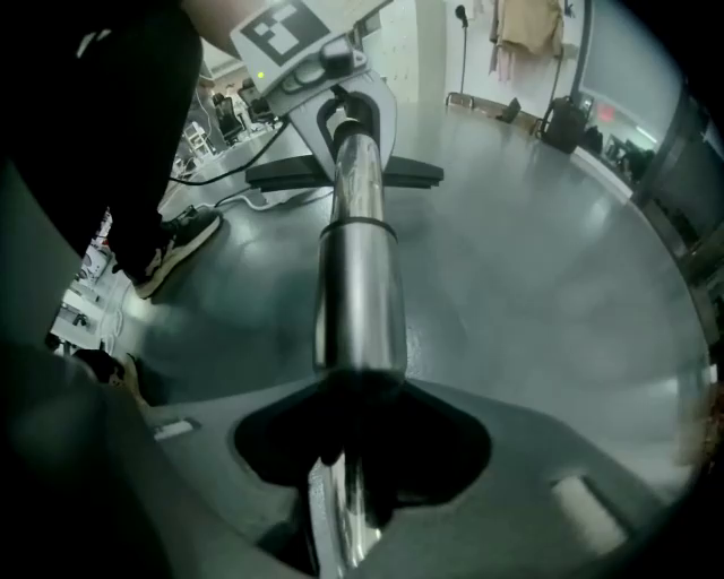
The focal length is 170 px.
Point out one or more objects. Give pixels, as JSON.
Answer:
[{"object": "chrome wand", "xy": [360, 283]}]

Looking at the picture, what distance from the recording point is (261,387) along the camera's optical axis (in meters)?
0.159

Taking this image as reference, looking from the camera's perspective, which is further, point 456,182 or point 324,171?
point 456,182

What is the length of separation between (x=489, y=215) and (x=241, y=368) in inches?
17.08

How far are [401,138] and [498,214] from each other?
1.452 feet

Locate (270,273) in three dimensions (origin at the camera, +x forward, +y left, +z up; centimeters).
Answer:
(23.0, 13.6, 2.6)

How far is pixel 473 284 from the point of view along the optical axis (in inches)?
7.52

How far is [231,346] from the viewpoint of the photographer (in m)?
0.184

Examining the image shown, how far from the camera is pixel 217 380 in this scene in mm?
164

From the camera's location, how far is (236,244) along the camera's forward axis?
277 millimetres

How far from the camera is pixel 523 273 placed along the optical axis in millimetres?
189

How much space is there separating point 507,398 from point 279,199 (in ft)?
1.566

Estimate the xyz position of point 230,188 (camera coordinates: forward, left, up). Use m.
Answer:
(0.437, 0.453, 0.347)

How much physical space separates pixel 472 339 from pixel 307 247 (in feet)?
0.813

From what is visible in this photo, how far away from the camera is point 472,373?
147 millimetres

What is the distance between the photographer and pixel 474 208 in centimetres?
25.4

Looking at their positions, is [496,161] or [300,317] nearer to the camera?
[300,317]

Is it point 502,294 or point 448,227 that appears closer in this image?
point 502,294
